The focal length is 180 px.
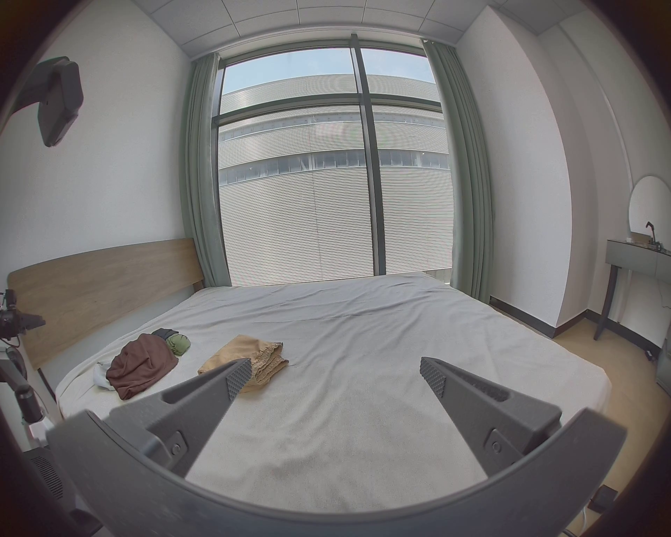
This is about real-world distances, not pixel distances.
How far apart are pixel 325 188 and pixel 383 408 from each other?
1.549 meters

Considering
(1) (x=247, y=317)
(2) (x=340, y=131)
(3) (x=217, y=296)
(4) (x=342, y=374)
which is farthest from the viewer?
(2) (x=340, y=131)

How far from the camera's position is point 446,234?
148.0 centimetres

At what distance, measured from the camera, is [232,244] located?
1.531 metres

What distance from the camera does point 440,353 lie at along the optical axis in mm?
495

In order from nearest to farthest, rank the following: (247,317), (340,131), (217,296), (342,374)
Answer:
(342,374)
(247,317)
(217,296)
(340,131)

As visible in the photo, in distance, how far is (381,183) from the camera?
4.641 feet

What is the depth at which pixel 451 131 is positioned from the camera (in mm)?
1190

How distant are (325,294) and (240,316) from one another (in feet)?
1.750

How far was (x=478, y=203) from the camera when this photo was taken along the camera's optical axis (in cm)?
127.2

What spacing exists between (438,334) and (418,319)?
0.436 ft

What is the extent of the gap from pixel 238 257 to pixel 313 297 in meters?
0.917

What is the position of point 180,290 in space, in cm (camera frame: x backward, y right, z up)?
(-116.9, -122.9, -17.1)

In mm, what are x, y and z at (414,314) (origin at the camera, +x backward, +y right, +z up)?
(-773, 363, -209)

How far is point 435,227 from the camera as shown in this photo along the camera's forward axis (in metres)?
1.474

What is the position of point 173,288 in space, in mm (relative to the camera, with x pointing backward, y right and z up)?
(-1074, -1216, -150)

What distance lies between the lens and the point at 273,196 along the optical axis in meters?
1.486

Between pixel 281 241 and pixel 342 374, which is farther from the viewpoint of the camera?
pixel 281 241

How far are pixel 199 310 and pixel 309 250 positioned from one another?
0.979 meters

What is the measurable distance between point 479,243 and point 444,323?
3.768 feet

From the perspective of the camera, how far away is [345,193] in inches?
59.64

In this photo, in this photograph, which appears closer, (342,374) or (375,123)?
(342,374)

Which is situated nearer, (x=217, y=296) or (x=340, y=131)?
(x=217, y=296)
